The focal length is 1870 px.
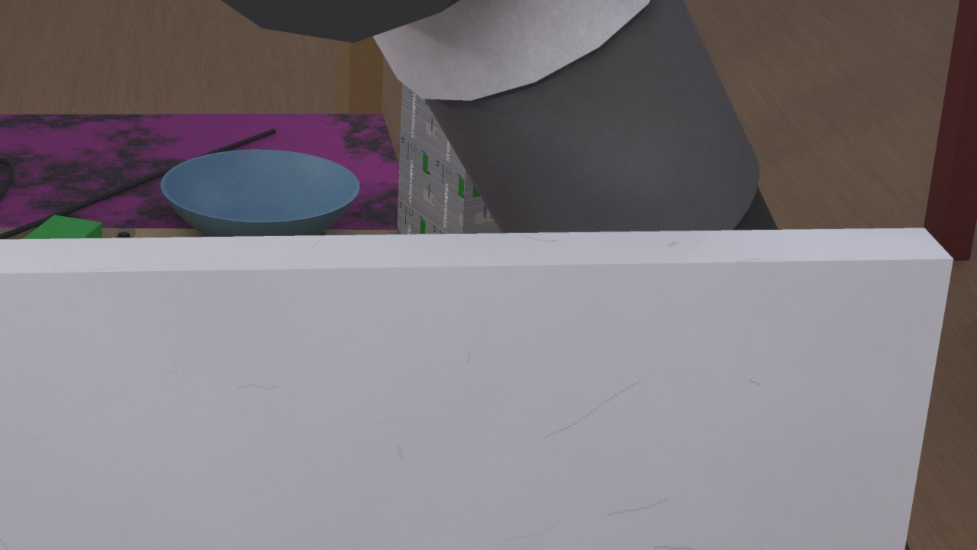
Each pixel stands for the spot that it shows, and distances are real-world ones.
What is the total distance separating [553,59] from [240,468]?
0.418ft

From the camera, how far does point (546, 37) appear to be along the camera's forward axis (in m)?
0.46

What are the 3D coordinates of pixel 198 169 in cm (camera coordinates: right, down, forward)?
(-22.5, -8.2, 145.5)

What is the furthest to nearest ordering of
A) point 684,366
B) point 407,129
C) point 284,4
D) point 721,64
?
point 721,64 > point 407,129 > point 684,366 > point 284,4

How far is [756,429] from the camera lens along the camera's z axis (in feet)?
1.59

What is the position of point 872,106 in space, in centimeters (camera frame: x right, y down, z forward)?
(77.3, -33.8, 376.9)

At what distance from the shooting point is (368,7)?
1.388 ft

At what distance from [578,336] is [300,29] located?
4.04 inches

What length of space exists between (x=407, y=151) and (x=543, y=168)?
89.2 cm

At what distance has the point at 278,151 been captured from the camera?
1479mm

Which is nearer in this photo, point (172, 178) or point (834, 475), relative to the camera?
point (834, 475)

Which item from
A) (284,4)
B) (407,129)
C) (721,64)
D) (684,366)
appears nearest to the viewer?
(284,4)

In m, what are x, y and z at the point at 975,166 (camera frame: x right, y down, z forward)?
(0.777, -0.174, 2.994)

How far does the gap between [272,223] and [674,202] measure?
88.0 centimetres

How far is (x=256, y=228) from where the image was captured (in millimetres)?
1351

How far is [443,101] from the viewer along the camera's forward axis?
48.5 cm

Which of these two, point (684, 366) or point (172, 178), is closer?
point (684, 366)

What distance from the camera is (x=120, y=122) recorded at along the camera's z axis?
5.361 feet

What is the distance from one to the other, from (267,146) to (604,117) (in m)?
1.15

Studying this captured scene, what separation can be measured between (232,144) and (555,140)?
1132mm

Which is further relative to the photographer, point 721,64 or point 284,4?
point 721,64

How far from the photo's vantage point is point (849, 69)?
13.092 feet

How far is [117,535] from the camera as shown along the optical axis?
46.7cm
